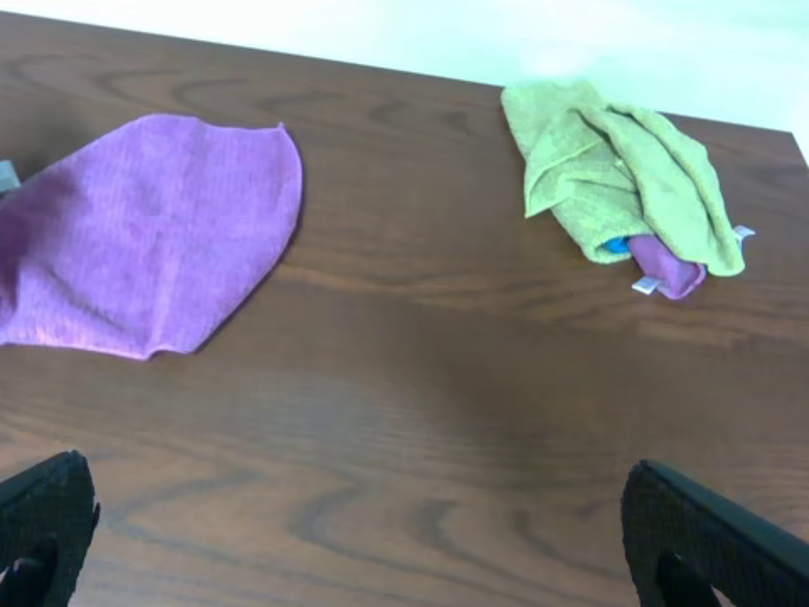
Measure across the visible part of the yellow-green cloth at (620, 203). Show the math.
Real span ~ 16.8 cm
Opposite edges: (614, 260), (631, 106)
Span in the image = sqrt((631 - 614)**2 + (260 - 106)**2) = 155 px
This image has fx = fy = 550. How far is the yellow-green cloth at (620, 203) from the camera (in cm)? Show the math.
Depth = focal length * real span / span in the image = 550 * 16.8 / 155 = 59.6 cm
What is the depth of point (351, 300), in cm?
51.6
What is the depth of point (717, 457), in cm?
46.7
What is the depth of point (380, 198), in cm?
58.7
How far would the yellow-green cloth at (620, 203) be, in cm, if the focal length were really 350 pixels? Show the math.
Depth = focal length * real span / span in the image = 350 * 16.8 / 155 = 37.9 cm
